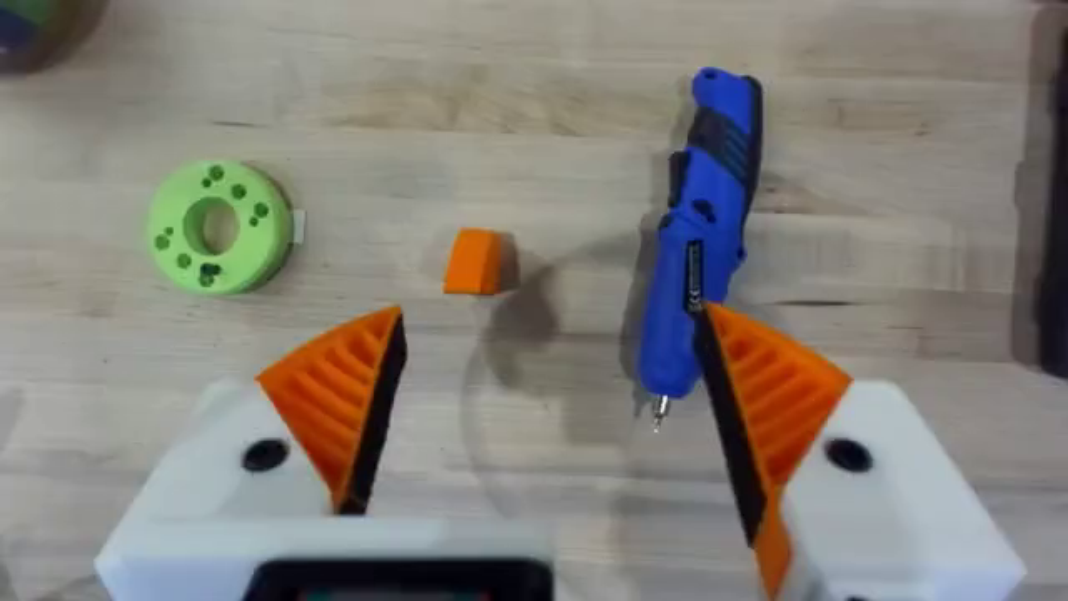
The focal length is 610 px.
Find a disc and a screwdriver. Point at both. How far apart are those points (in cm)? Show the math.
Disc: at (219, 226), depth ≈ 41.4 cm
Screwdriver: at (701, 234), depth ≈ 36.5 cm
Gap in the image plane ≈ 31.5 cm
Depth gap = 41.4 - 36.5 = 4.9 cm
Total distance = √(gap in the image plane² + depth gap²) = √(31.5² + 4.9²) = 31.9 cm
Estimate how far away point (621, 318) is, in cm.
40.7
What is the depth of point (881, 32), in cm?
40.4
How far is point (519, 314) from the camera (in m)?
0.410
